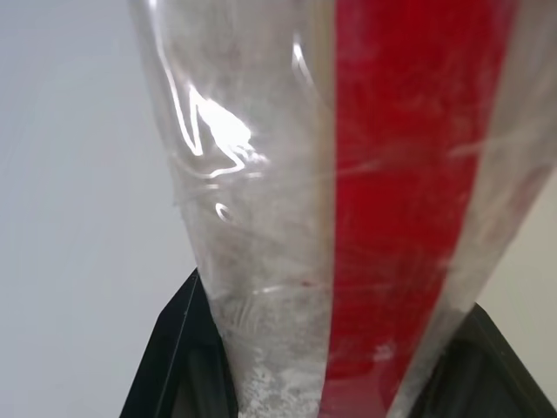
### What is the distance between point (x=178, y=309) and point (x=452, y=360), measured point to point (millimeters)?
Close to 55 mm.

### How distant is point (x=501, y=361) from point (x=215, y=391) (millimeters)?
55 mm or so.

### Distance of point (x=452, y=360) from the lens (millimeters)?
67 mm.

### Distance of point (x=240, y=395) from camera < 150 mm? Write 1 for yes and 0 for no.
1

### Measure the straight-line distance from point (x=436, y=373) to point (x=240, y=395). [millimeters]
~40 mm

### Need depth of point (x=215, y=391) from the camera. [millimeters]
About 65 mm.

